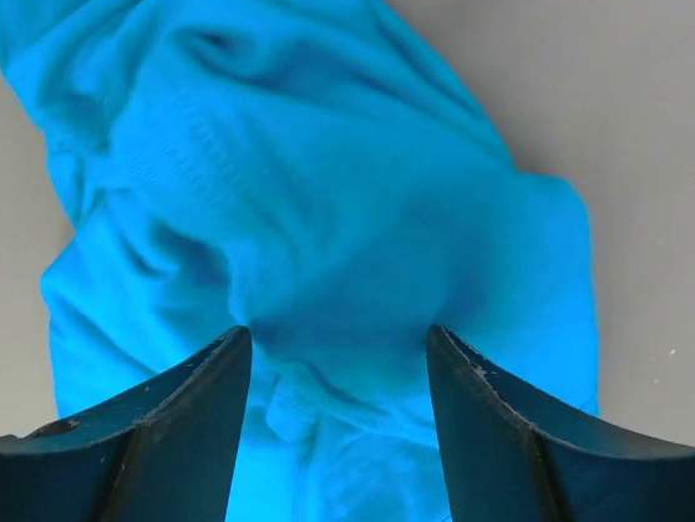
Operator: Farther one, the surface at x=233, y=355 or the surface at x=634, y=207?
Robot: the surface at x=634, y=207
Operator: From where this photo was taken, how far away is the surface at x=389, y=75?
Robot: about 147mm
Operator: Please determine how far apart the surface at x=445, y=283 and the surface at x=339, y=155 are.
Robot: about 53mm
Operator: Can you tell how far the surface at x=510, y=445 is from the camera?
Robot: about 76mm
